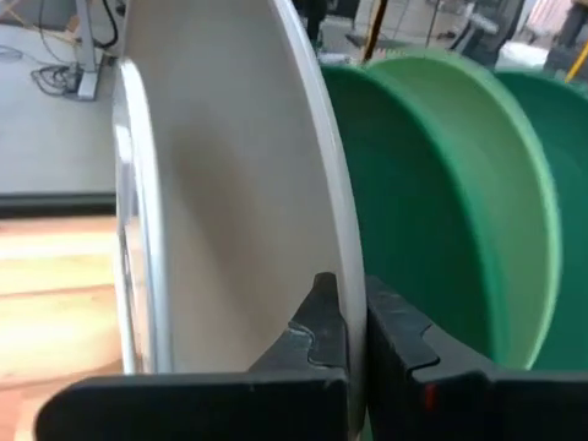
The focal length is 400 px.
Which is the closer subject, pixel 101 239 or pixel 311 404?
pixel 311 404

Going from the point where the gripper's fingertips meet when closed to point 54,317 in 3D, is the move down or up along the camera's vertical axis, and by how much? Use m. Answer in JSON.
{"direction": "down", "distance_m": 0.058}

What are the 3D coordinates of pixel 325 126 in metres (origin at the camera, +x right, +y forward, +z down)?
(0.007, 0.082, -0.019)

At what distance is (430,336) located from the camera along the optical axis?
6.8cm

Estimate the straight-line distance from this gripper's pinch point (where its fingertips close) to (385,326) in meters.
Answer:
0.037

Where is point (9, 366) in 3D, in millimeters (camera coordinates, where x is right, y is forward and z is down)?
(-203, 288, 105)

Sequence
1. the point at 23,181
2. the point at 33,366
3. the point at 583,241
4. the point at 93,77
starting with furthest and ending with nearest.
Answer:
1. the point at 93,77
2. the point at 23,181
3. the point at 33,366
4. the point at 583,241

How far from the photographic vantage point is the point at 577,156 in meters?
0.220

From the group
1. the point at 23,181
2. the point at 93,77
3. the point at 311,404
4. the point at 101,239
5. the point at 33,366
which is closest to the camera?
the point at 311,404

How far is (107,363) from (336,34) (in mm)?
3457

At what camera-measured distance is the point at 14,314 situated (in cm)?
32.1

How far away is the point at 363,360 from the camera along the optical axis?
0.264 ft

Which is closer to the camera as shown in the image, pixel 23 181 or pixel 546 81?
pixel 546 81

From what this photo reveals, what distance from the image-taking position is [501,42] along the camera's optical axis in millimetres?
2735

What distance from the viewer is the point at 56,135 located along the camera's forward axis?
6.338 ft

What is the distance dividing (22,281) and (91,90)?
2.279m

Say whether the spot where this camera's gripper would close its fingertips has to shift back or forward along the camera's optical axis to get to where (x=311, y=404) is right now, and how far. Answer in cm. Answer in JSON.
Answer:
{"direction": "back", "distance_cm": 7.4}

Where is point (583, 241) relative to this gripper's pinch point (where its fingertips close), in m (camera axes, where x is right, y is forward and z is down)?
(0.149, 0.107, -0.008)

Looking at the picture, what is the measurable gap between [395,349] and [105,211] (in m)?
0.433

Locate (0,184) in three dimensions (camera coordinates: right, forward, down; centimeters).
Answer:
(-116.0, 161.0, -14.2)

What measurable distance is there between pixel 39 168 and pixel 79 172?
0.151 meters

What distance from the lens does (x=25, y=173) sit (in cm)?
168.7

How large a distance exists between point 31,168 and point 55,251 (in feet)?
5.306

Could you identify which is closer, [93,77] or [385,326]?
[385,326]

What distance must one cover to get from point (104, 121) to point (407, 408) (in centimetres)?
232.6

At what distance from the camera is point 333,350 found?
63mm

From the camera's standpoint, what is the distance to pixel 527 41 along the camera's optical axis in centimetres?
288.9
